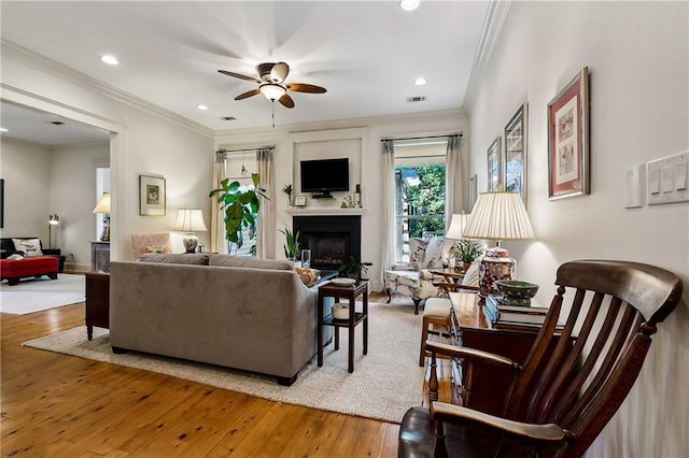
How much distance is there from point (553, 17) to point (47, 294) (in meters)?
6.92

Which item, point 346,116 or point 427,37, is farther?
point 346,116

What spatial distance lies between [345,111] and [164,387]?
4.44m

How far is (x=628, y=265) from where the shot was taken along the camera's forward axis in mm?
891

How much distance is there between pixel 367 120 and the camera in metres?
5.49

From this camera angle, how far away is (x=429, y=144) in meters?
5.35

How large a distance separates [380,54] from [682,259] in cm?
334

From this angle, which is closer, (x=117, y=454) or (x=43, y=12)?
(x=117, y=454)

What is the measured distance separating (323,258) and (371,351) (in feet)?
9.86

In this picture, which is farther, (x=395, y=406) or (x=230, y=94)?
(x=230, y=94)

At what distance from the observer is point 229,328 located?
7.75ft

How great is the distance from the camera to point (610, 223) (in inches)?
43.0

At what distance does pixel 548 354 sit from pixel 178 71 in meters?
4.53

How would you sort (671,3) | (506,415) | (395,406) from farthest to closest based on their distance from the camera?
(395,406), (506,415), (671,3)

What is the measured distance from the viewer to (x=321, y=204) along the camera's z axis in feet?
19.2

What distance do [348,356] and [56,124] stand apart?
675cm

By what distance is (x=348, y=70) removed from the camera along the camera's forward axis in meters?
3.81

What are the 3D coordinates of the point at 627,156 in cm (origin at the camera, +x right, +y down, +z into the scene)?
(89, -23, 100)

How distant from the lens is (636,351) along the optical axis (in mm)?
693

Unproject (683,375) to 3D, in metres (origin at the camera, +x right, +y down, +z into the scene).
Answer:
(0.82, 0.36, 0.77)

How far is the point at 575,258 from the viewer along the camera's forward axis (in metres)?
1.34

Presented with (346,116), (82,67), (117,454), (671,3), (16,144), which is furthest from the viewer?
(16,144)

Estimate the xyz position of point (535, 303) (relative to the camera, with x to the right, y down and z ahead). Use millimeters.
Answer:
(1058, 414, 1758)
